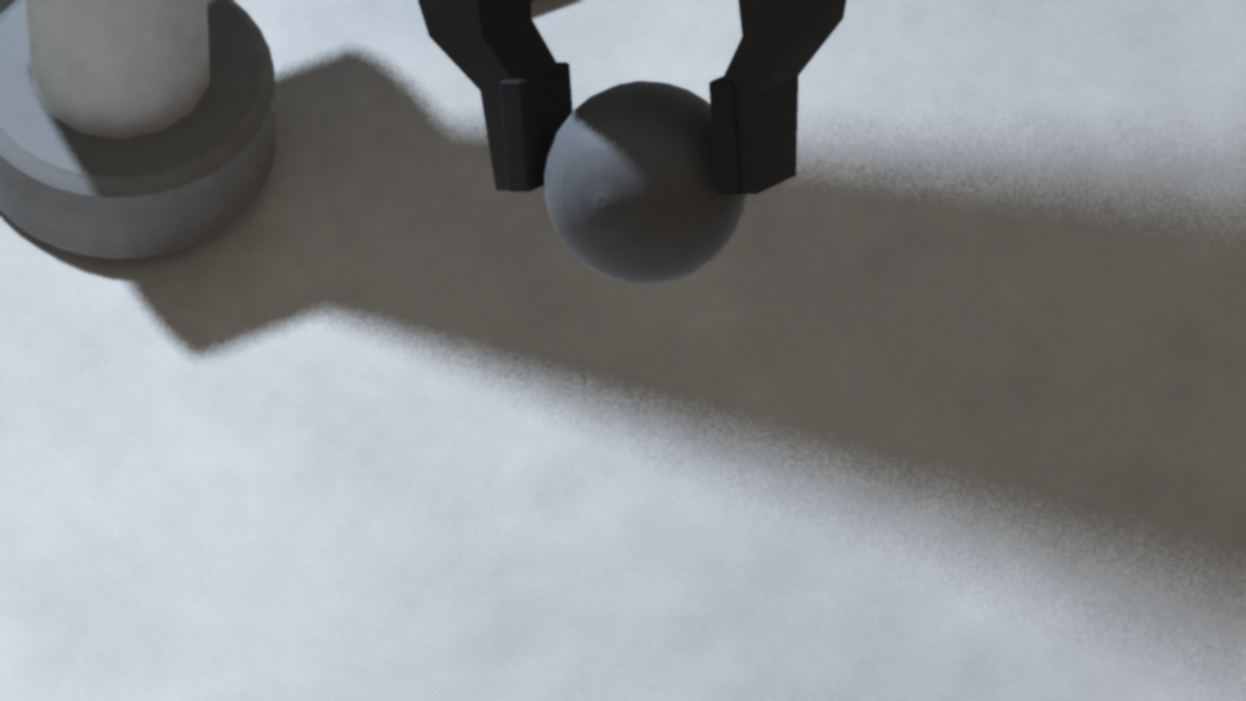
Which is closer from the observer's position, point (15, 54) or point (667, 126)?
point (667, 126)

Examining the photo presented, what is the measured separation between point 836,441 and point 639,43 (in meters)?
0.15

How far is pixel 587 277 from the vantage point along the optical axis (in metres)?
1.52

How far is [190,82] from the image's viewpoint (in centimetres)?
149.8

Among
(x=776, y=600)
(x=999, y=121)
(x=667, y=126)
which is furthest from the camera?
(x=999, y=121)

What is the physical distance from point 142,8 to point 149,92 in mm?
35

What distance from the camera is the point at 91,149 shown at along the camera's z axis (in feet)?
4.92

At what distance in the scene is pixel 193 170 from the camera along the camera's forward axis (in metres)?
1.50

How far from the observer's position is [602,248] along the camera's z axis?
1.13m

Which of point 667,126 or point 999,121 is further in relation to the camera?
point 999,121

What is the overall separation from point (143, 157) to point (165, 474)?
9.0 centimetres

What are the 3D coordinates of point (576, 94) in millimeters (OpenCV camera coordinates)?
(-13, -73, 1562)

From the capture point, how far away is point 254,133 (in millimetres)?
1509

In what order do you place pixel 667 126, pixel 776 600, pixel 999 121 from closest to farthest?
pixel 667 126, pixel 776 600, pixel 999 121

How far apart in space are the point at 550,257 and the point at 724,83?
41.1 cm

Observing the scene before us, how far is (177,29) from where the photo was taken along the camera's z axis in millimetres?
1477

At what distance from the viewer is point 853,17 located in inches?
62.32

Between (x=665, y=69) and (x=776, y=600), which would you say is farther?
(x=665, y=69)

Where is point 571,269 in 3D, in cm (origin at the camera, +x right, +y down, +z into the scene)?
(-1.4, -2.3, 152.3)

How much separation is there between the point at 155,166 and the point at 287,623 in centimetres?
13.8

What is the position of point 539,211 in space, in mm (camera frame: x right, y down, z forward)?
(-23, -39, 1535)

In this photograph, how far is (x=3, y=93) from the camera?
151.0 cm

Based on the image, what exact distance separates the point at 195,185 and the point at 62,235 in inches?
1.64
